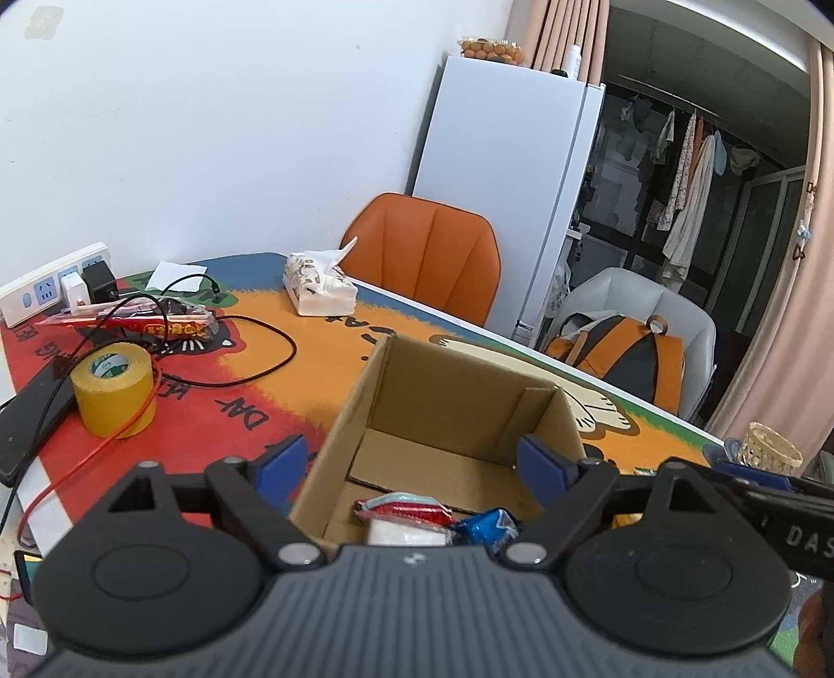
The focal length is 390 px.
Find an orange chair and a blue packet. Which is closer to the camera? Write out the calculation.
Orange chair: at (427, 261), depth ≈ 118.2 cm
Blue packet: at (487, 524), depth ≈ 24.6 cm
Compare the depths: 24.6 < 118.2
Closer: blue packet
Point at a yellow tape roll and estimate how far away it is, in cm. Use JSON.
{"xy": [111, 389], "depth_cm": 23.7}
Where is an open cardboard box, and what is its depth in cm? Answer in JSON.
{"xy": [458, 397], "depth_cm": 33.0}
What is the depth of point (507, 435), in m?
0.34
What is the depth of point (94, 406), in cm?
23.1
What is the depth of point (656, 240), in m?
2.67
